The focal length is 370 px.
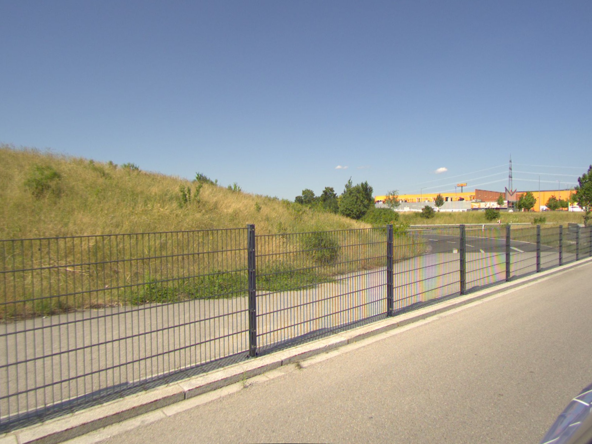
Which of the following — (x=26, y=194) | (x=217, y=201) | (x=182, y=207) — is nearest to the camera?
(x=26, y=194)

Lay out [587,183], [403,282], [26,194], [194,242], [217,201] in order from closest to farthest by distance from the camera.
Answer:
[403,282]
[194,242]
[26,194]
[217,201]
[587,183]

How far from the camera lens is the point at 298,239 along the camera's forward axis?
633 inches

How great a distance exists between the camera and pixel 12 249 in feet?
32.5

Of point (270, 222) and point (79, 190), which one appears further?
point (270, 222)

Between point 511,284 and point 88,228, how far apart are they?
11871 millimetres

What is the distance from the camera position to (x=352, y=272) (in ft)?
42.4

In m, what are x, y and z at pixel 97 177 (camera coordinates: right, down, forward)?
(-9.36, -2.02, 17.16)

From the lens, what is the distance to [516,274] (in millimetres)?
9606

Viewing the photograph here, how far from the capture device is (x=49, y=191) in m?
14.2

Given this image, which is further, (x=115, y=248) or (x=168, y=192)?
(x=168, y=192)

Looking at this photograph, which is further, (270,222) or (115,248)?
(270,222)

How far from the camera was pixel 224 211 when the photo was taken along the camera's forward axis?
18385 millimetres

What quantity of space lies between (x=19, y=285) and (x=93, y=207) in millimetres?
7998

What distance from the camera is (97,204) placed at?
15112 mm

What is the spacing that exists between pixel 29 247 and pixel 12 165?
730cm

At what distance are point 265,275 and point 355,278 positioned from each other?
282cm

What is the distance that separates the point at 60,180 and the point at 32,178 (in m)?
1.01

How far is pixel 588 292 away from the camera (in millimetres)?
7829

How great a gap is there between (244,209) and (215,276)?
12.1 metres

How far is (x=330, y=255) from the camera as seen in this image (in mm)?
16186

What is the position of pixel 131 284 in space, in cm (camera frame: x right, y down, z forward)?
(-408, 149, 909)

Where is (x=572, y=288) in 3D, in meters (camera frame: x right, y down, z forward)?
(6.04, 1.40, 8.13)
